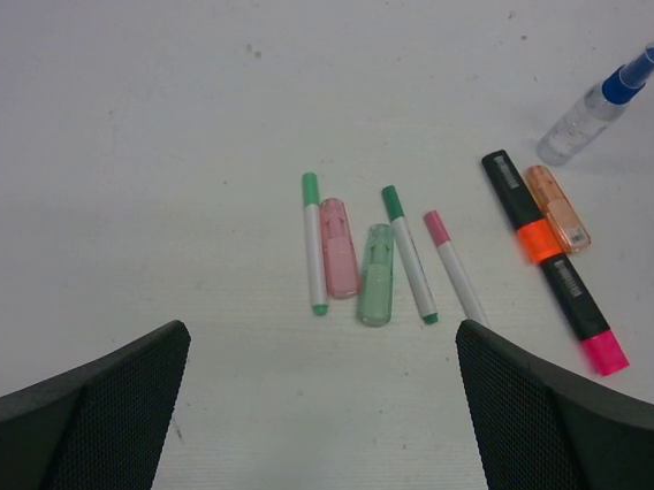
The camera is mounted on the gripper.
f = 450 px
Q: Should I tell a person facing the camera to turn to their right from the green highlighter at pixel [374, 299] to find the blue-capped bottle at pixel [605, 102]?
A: No.
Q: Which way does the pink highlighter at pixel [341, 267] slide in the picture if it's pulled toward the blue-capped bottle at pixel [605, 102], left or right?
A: Right.
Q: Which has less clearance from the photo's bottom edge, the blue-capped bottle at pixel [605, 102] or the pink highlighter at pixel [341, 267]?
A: The pink highlighter.
